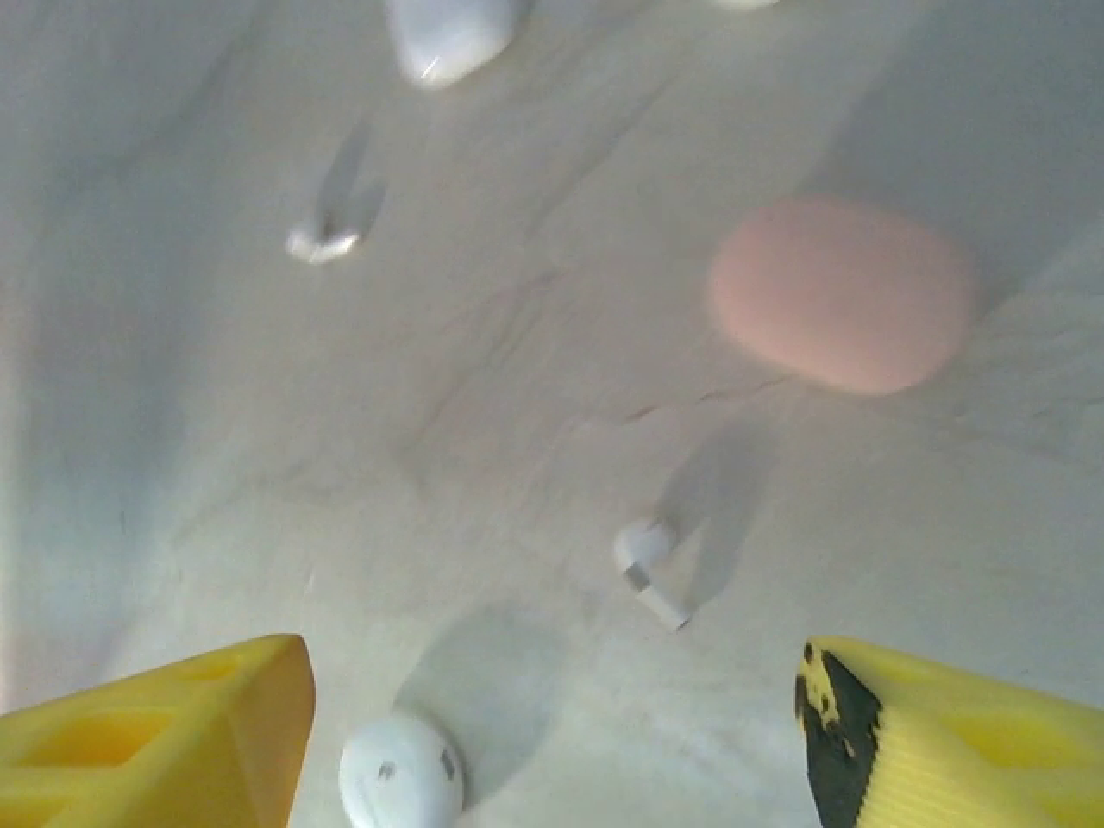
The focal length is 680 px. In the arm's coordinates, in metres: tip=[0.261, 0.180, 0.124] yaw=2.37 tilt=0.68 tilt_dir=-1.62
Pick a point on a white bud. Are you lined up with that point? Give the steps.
White bud: pixel (644, 549)
Spot straight below the gripper: (741, 547)
Offset right in the picture ~ -0.027 m
Offset up in the picture ~ -0.001 m
Picture right, in the arm's axes = (cos(yaw), sin(yaw)) = (cos(2.37), sin(2.37)) = (-0.717, 0.697)
Picture up, in the arm's axes = (-sin(yaw), cos(yaw)) = (-0.697, -0.717)
Move = offset right * picture right + offset up * picture up = -0.027 * (-0.717, 0.697) + (-0.001) * (-0.697, -0.717) = (0.020, -0.018) m
New position = tip + move = (0.261, 0.180) + (0.020, -0.018) = (0.281, 0.162) m
Length of the move = sqrt(0.020**2 + (-0.018)**2) = 0.027 m
Lined up (within 0.02 m)? 0.027 >= 0.02, so no
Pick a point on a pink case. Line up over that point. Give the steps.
Pink case: pixel (842, 294)
Spot straight below the gripper: (741, 547)
Offset right in the picture ~ 0.030 m
Offset up in the picture ~ 0.065 m
Picture right, in the arm's axes = (cos(yaw), sin(yaw)) = (cos(2.37), sin(2.37)) = (-0.717, 0.697)
Picture up, in the arm's axes = (-sin(yaw), cos(yaw)) = (-0.697, -0.717)
Move = offset right * picture right + offset up * picture up = 0.030 * (-0.717, 0.697) + 0.065 * (-0.697, -0.717) = (-0.067, -0.026) m
New position = tip + move = (0.261, 0.180) + (-0.067, -0.026) = (0.194, 0.154) m
Length of the move = sqrt((-0.067)**2 + (-0.026)**2) = 0.072 m
Lined up before moving (within 0.02 m)? 0.072 >= 0.02, so no
